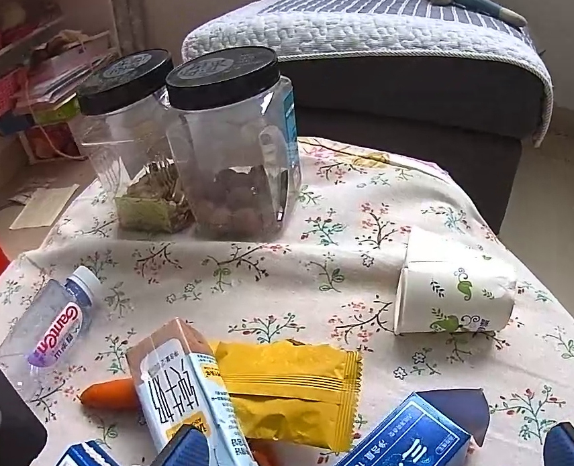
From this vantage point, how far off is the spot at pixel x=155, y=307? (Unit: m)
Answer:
0.342 metres
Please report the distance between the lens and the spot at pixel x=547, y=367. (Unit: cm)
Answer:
24.7 centimetres
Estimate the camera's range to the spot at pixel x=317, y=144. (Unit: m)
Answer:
0.478 metres
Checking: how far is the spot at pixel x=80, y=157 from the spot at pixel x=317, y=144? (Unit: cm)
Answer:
102.9 centimetres
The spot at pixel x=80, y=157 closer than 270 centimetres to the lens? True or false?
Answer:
true
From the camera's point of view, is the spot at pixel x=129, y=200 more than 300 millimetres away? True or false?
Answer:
true
